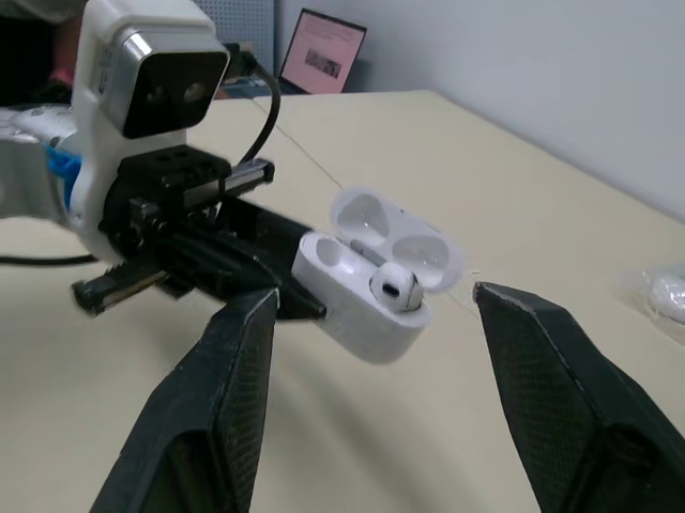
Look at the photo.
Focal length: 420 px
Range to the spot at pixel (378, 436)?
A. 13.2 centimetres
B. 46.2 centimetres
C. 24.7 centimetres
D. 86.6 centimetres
C.
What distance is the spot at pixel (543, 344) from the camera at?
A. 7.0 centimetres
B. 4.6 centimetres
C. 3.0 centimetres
A.
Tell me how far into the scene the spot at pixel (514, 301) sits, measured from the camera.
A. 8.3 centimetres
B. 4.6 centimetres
A.
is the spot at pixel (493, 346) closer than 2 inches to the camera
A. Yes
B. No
B.
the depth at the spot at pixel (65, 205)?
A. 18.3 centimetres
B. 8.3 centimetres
A.
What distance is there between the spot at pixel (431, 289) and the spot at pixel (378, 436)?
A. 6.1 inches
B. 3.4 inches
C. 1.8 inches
A.
